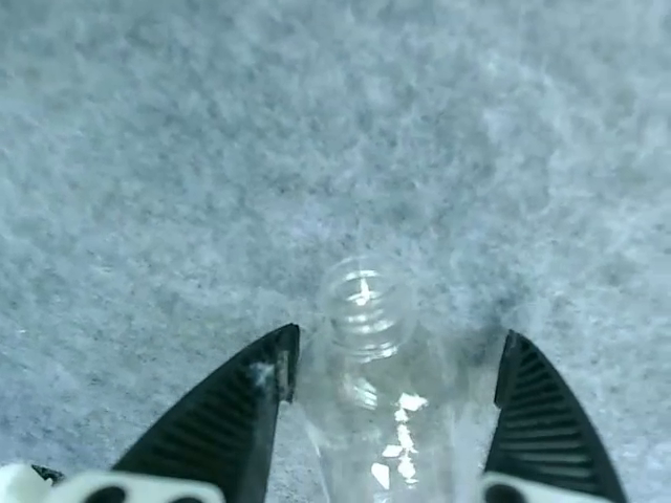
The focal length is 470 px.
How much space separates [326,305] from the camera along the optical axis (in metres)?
0.124

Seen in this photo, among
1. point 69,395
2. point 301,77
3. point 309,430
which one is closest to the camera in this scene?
point 301,77

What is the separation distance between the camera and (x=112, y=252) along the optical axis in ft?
0.434

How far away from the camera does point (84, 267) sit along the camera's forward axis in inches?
5.42

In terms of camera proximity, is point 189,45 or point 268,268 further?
point 268,268

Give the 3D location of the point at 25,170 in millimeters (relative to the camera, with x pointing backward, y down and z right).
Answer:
(-122, -21, -83)

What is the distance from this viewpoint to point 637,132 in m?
0.091

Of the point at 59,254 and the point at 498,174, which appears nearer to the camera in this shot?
the point at 498,174

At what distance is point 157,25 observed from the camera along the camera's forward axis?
0.097 m

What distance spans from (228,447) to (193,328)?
62mm

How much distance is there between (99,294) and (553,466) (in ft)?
0.422

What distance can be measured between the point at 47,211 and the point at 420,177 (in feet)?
0.330

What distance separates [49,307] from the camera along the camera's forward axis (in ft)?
0.492

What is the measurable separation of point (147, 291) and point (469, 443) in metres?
0.104

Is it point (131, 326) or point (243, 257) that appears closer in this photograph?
point (243, 257)

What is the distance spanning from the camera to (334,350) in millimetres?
128

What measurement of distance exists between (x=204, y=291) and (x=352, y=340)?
0.045m

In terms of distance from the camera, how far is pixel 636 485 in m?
0.146

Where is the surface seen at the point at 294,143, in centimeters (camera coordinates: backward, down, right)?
(-10.5, -2.4, -1.2)

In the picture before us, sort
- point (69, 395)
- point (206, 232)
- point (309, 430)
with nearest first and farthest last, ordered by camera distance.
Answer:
point (206, 232), point (309, 430), point (69, 395)

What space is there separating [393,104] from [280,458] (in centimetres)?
13.4

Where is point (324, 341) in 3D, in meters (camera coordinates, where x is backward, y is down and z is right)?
(-0.128, 0.024, -0.006)

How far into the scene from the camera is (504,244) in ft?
0.358
